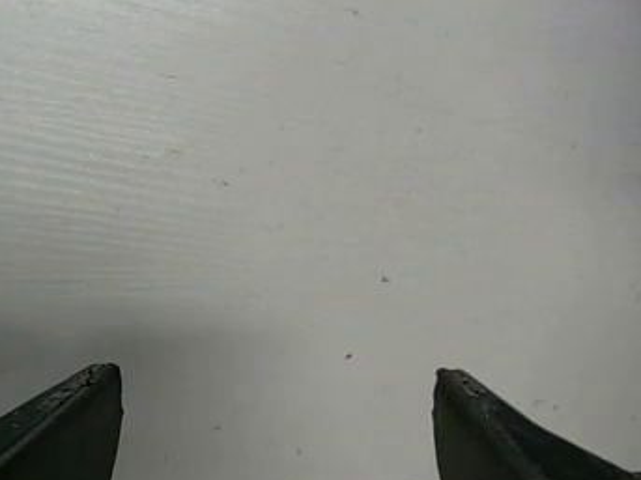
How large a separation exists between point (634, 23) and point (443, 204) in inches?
4.37

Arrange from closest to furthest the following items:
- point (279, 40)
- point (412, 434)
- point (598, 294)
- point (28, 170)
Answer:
1. point (28, 170)
2. point (279, 40)
3. point (412, 434)
4. point (598, 294)

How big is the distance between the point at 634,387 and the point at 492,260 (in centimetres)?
12.5

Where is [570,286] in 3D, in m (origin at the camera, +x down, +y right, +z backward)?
(0.022, 0.114, -0.337)

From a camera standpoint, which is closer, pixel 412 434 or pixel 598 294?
pixel 412 434

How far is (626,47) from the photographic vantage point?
315 mm

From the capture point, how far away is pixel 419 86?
0.919 ft

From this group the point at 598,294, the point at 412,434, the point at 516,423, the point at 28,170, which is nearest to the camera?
the point at 516,423

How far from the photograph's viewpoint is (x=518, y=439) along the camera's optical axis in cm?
10.1

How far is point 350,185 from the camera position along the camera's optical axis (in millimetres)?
278

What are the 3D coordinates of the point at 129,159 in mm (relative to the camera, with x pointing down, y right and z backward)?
(-26, -63, -243)

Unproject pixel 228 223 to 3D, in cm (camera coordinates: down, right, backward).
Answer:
(-0.6, -3.3, -26.3)

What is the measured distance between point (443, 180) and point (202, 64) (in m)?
0.106

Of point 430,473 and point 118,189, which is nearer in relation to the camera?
point 118,189

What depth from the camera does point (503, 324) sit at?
0.327m

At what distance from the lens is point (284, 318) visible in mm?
281

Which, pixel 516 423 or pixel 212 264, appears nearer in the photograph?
pixel 516 423

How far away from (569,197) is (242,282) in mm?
151

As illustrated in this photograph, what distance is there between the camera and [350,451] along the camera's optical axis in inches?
12.23

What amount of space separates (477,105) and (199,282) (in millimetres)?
128

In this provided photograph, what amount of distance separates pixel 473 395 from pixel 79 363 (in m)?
0.171

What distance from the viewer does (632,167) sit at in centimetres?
33.4

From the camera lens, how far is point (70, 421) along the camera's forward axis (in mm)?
115
